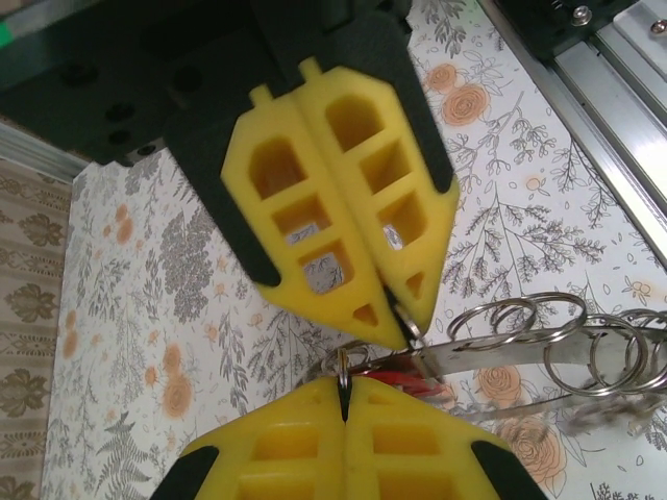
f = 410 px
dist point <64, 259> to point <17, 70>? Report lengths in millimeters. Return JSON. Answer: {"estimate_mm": 782}
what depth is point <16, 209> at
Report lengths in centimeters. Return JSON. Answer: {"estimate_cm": 69.1}
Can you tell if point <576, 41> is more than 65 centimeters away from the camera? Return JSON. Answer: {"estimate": false}
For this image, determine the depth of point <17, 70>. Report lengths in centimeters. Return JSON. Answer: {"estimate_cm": 7.2}
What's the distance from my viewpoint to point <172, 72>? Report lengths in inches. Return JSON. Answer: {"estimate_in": 3.1}
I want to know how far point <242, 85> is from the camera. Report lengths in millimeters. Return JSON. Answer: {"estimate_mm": 79}
